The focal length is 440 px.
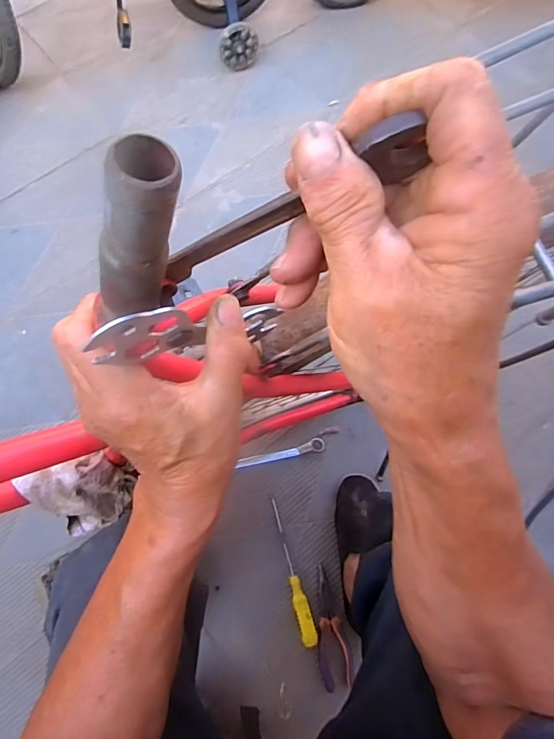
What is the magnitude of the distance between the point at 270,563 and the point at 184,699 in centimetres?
42.6

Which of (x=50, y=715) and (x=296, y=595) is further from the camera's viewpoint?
(x=296, y=595)

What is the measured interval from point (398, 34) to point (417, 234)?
5.141 ft

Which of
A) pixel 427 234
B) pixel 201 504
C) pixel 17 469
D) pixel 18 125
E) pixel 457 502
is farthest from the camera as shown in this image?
pixel 18 125

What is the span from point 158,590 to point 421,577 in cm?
14.6

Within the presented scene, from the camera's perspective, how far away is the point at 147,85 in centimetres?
117.0

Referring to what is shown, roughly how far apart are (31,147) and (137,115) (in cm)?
29.2

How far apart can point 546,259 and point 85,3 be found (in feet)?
5.57

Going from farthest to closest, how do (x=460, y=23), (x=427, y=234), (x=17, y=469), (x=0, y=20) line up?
(x=460, y=23), (x=0, y=20), (x=17, y=469), (x=427, y=234)

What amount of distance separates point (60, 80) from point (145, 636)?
4.740ft

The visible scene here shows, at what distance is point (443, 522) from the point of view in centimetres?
20.7

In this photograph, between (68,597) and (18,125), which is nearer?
(68,597)

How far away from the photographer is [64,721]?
255 millimetres

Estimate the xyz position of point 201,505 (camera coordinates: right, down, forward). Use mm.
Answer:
(-44, 77, 250)

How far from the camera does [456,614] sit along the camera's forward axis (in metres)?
0.24

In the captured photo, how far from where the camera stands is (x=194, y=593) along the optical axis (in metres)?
0.41

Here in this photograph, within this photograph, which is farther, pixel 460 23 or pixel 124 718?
pixel 460 23

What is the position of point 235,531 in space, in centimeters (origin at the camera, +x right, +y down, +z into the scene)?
(-7.9, 29.5, 80.6)

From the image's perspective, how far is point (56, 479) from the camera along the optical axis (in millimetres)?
453

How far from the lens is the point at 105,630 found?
0.26 meters

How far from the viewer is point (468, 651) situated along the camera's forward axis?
0.25 meters

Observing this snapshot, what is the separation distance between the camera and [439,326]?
5.64 inches

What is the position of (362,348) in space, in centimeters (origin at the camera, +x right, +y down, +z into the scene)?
(2.8, -0.7, 15.0)
